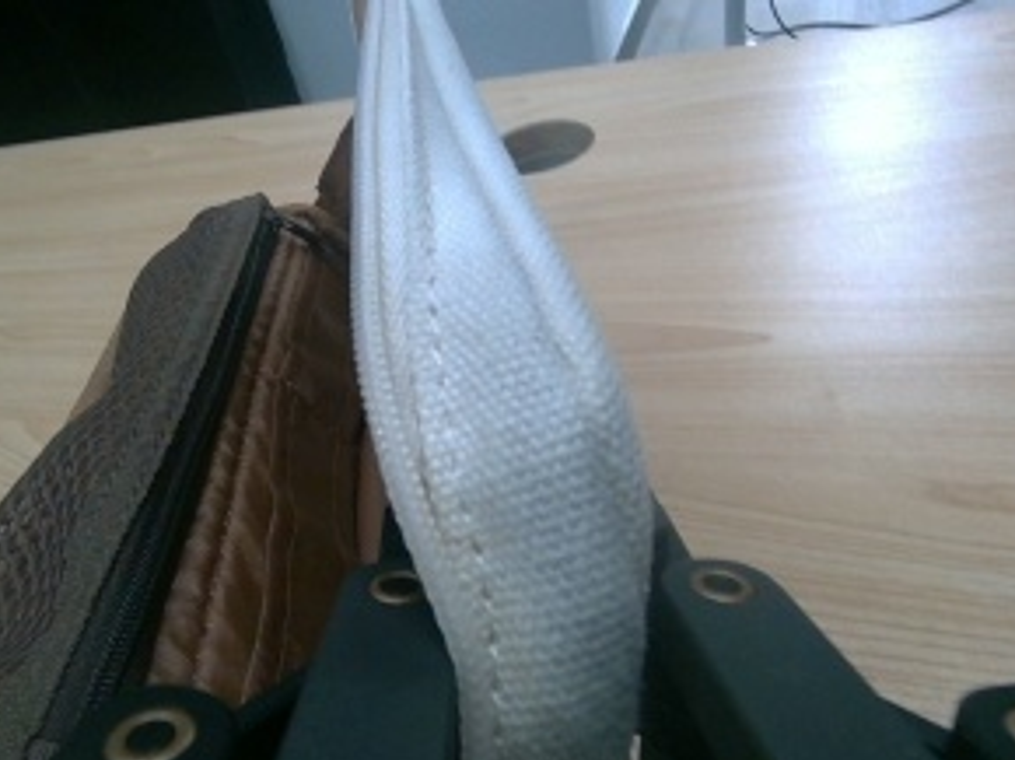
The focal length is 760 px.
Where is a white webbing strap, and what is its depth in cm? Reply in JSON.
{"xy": [495, 401], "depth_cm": 7.2}
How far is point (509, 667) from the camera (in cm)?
6.7
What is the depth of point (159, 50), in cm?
134.5
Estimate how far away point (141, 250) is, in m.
0.370
